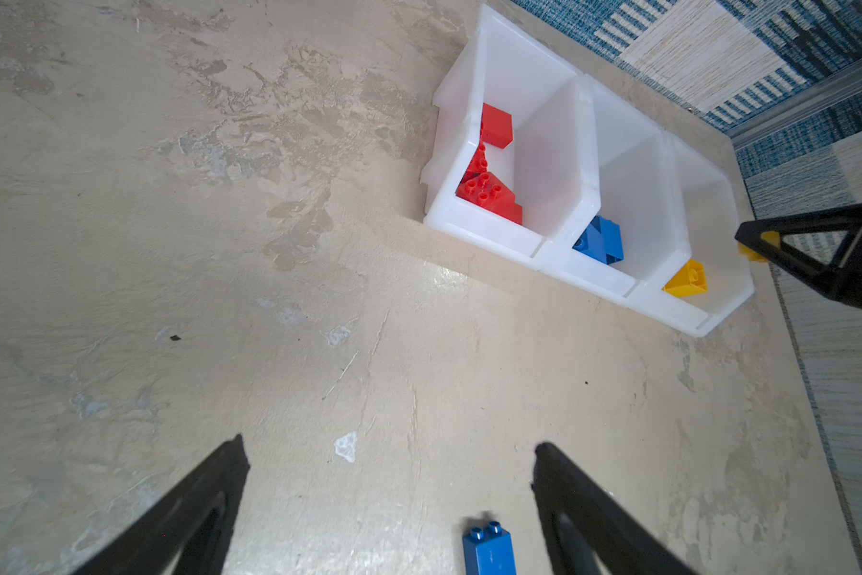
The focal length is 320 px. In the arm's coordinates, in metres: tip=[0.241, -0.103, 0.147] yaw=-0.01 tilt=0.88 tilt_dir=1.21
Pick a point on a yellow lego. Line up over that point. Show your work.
Yellow lego: pixel (689, 282)
Going straight down, the gripper lands at: (305, 430)
Offset right in the picture ≈ 0.401 m
Offset up in the picture ≈ 0.132 m
Picture right, in the arm's axes = (cos(yaw), sin(yaw)) = (cos(-0.01), sin(-0.01)) = (1.000, -0.010)
Picture up, in the arm's axes = (-sin(yaw), cos(yaw)) = (0.010, 1.000)
Move = offset right * picture right + offset up * picture up = 0.401 * (1.000, -0.010) + 0.132 * (0.010, 1.000) = (0.402, 0.128) m
Goal = tip + move = (0.241, -0.103) + (0.402, 0.128) = (0.643, 0.025) m
Distance to move = sqrt(0.402^2 + 0.128^2) = 0.422 m
Lined up already (within 0.02 m)? 0.422 >= 0.02, so no
